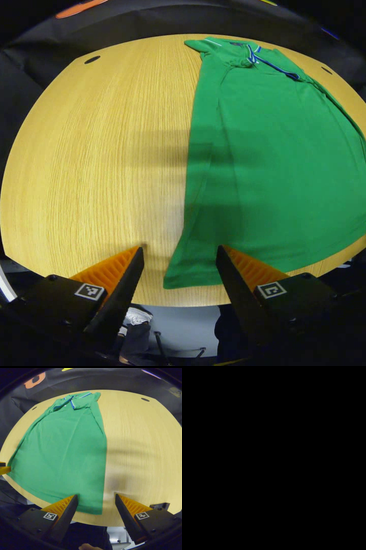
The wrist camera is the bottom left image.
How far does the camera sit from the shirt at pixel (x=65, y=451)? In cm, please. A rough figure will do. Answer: 20
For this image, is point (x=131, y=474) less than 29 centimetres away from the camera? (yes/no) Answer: yes
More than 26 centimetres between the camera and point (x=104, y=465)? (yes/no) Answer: no
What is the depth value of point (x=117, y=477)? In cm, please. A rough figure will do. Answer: 15
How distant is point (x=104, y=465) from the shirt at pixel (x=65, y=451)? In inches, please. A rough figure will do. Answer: 4
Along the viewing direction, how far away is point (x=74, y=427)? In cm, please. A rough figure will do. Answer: 22
